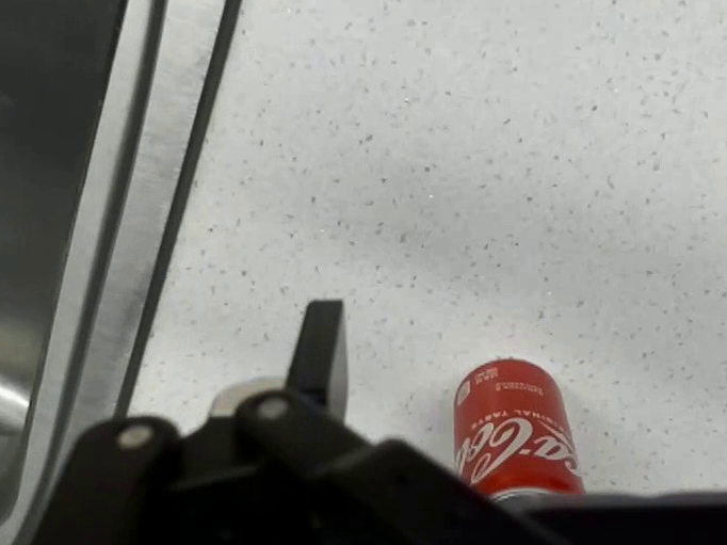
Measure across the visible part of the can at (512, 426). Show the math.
Actual size ≈ 5.4 cm
Edge pixels: (453, 429), (568, 425)
Size in the image = √((568 - 453)² + (429 - 425)²) = 115 px
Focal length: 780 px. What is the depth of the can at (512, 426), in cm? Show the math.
Depth = focal length × actual size / size in the image = 780 × 5.4 / 115 = 36.6 cm
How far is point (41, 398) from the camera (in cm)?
40.7
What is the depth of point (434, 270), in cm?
38.5
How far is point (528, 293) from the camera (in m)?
0.39
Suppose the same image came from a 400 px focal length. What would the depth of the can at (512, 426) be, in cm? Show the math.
Depth = focal length × actual size / size in the image = 400 × 5.4 / 115 = 18.8 cm
